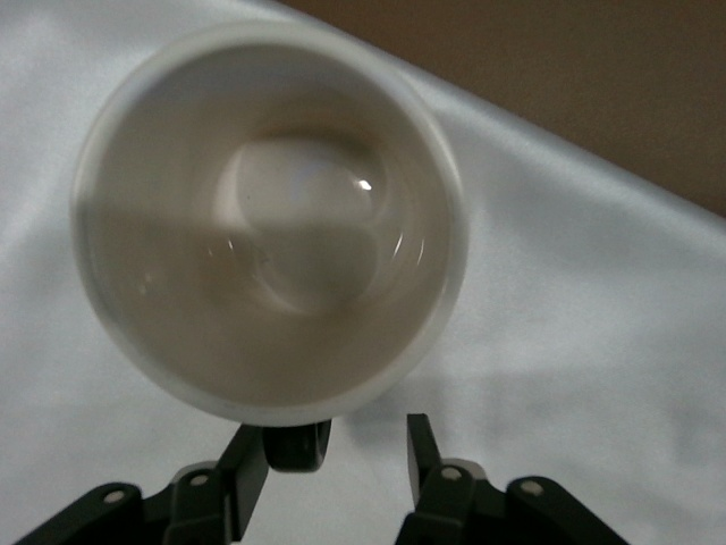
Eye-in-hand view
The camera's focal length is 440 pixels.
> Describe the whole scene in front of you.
I'm looking down into a pale, round mug with a glossy interior and a dark handle, resting on a silvery-white cloth. My two black gripper fingers reach in from the bottom of the view, with the handle close to the left one. A plain brown surface shows beyond the cloth in the upper right.
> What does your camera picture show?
It shows a pale mug seen from above on a shiny, silvery cloth, with my black gripper fingers below it.
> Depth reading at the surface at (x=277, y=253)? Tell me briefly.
Its depth is about 18.6 cm.
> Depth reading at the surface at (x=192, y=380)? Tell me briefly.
11.9 cm, roughly.
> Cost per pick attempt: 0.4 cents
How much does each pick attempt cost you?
Each pick attempt costs 0.4 cents.
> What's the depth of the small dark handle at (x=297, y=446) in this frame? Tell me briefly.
14.1 cm from the camera.
